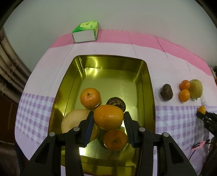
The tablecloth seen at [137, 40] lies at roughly 30.2cm from the camera.
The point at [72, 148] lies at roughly 5.0cm from the camera.
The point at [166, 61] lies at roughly 24.9cm from the camera.
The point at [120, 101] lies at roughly 15.6cm from the camera.
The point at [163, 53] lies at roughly 27.3cm from the camera.
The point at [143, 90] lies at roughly 18.9cm from the camera.
